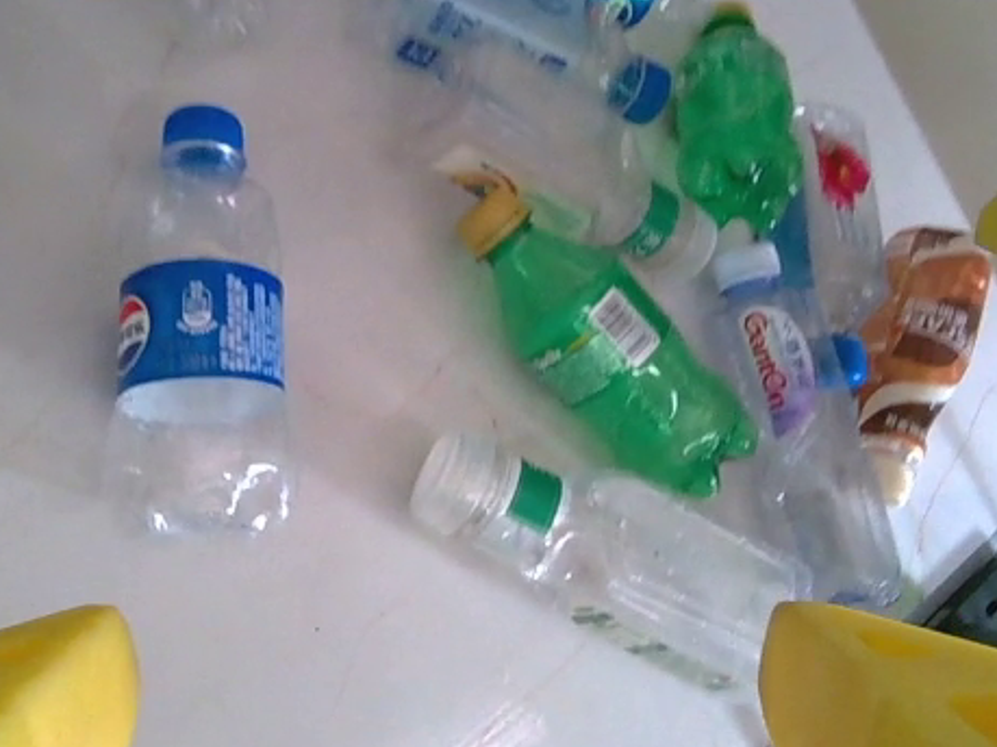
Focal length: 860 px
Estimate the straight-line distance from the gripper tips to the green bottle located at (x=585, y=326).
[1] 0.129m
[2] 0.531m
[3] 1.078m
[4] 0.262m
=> 4
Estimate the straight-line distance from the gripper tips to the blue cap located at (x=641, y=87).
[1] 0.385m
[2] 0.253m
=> 1
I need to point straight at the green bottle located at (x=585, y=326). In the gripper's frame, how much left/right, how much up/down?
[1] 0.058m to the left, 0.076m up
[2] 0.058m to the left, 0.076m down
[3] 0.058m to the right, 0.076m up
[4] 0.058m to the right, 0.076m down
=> 4
